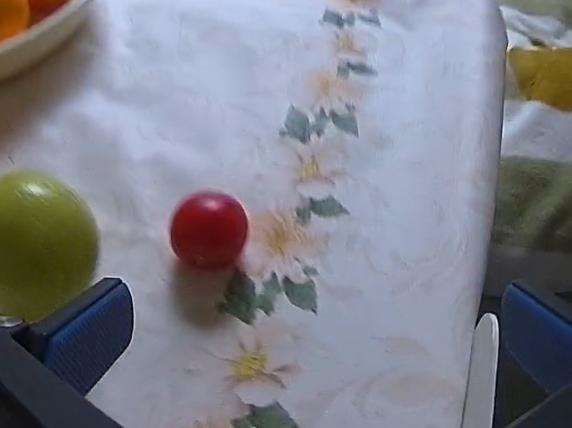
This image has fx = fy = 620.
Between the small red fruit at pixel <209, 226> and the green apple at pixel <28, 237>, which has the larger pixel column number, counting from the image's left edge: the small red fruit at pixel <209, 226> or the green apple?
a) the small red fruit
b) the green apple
a
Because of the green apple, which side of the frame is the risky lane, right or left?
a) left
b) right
a
